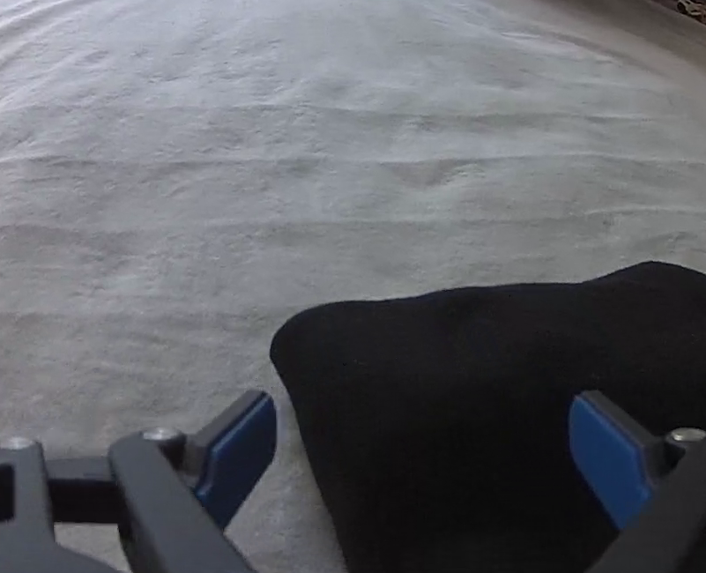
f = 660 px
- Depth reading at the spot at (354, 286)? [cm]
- About 27.8cm.
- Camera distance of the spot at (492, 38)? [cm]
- About 53.9cm.
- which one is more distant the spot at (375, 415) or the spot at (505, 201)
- The spot at (505, 201).
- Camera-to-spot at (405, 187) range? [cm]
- About 34.2cm.
